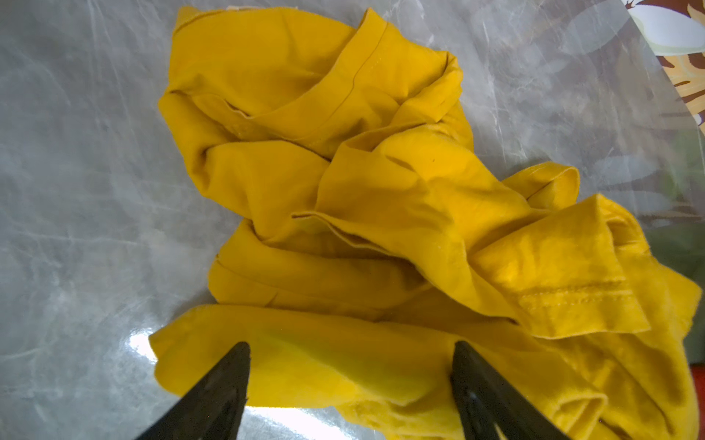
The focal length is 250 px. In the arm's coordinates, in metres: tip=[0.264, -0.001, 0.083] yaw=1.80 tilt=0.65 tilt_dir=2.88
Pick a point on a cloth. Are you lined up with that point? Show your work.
Cloth: pixel (383, 184)
Where the gripper would land if lowered vertically: (349, 360)
Gap right in the picture: about 0.024 m
Gap up in the picture: about 0.068 m
Picture right, in the arm's axes = (cos(yaw), sin(yaw)) = (cos(1.80), sin(1.80)) = (-0.227, 0.974)
Picture up, in the arm's axes = (-sin(yaw), cos(yaw)) = (-0.974, -0.227)
Move = gap right * picture right + gap up * picture up = 0.024 * (-0.227, 0.974) + 0.068 * (-0.974, -0.227) = (-0.072, 0.008) m
New position = tip + move = (0.264, -0.001) + (-0.072, 0.008) = (0.192, 0.007) m
Distance to move = sqrt((-0.072)^2 + 0.008^2) = 0.072 m
Lined up (within 0.02 m)? 0.072 >= 0.02, so no
